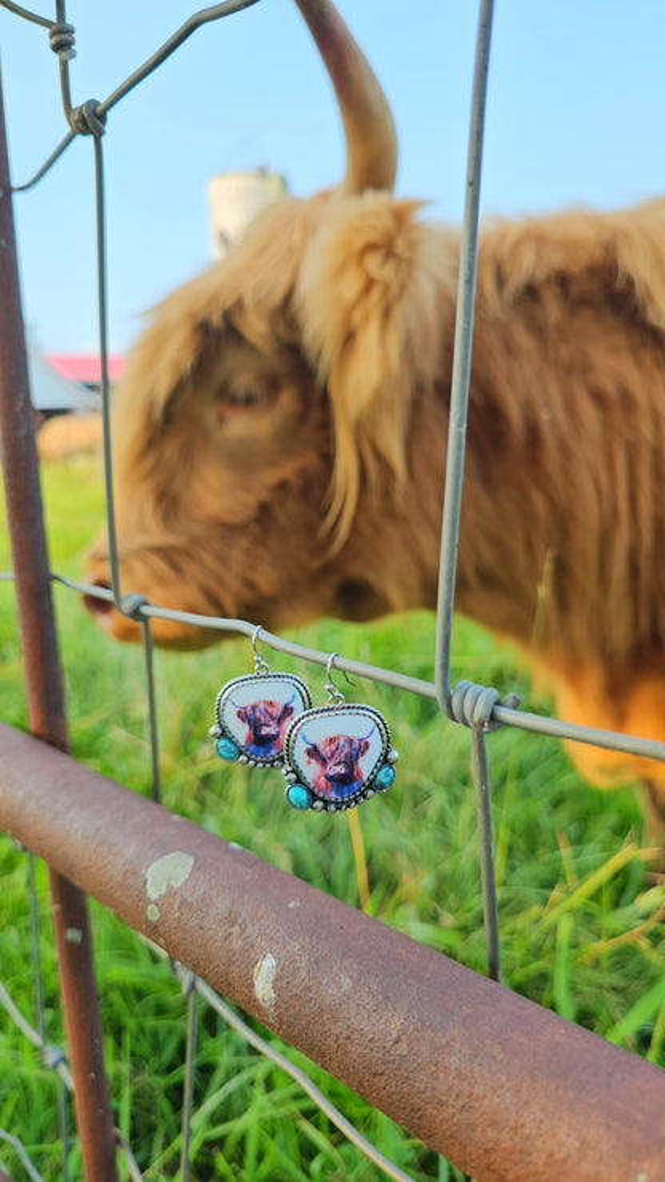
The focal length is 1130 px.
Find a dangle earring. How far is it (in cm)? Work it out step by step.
Pixel: (336, 754)
Endpoints: (315, 811), (336, 654)
Size in the image = √((336 - 315)² + (811 - 654)²) = 158 px
True size ≈ 4.6 cm
Depth = focal length × true size / size in the image = 1130 × 4.6 / 158 = 32.9 cm
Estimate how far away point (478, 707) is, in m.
0.28
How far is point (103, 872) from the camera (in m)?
0.36
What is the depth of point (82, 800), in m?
0.39
